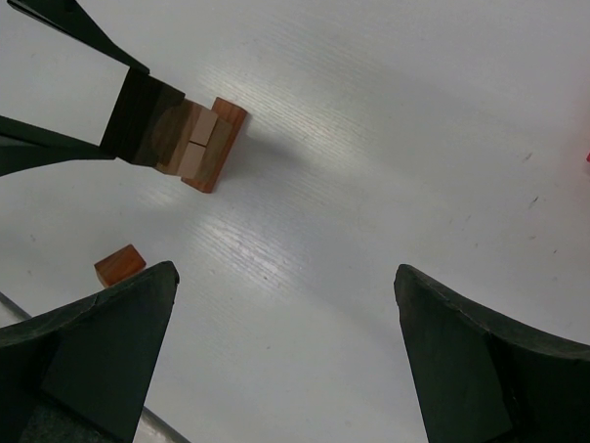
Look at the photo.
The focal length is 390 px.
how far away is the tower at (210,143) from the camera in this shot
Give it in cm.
34.1 cm

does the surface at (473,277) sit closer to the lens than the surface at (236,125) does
yes

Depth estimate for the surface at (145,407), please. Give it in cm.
41.4 cm

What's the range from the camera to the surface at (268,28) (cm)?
36.8 cm

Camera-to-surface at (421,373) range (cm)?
11.6 cm

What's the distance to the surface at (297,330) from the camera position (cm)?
36.4 cm

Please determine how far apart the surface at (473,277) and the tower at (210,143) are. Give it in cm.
25.4 cm

